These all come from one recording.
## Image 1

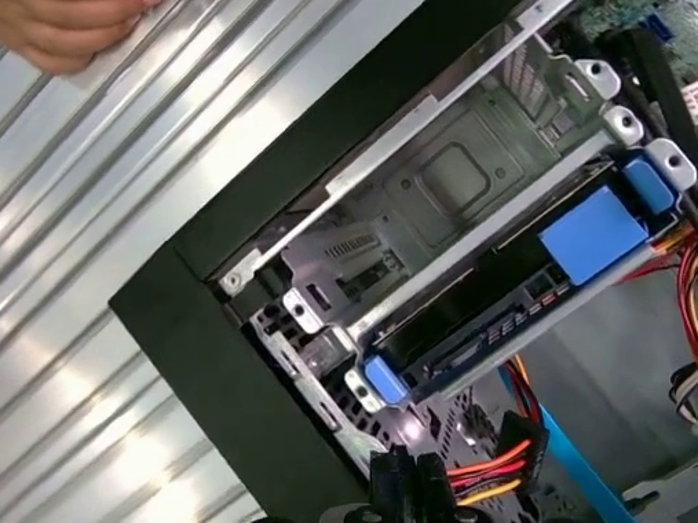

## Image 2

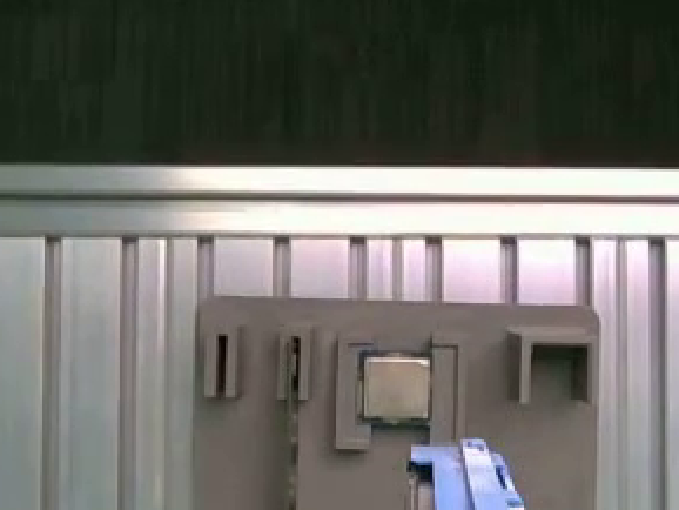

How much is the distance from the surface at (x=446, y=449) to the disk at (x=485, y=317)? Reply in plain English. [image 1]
The vector from the surface at (x=446, y=449) to the disk at (x=485, y=317) has a length of 10.0 cm.
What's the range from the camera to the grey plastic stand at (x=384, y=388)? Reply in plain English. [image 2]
The estimated depth of the grey plastic stand at (x=384, y=388) from the camera is 46.5 cm.
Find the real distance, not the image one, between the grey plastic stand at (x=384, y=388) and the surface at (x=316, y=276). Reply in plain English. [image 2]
Taking depth into account, the grey plastic stand at (x=384, y=388) and the surface at (x=316, y=276) are 7.0 cm apart.
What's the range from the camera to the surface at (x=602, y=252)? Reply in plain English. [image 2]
The camera sees the surface at (x=602, y=252) at a depth of 48.4 cm.
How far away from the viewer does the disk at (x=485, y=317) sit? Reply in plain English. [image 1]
The range from the camera to the disk at (x=485, y=317) is 18.3 cm.
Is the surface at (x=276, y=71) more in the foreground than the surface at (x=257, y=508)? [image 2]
no
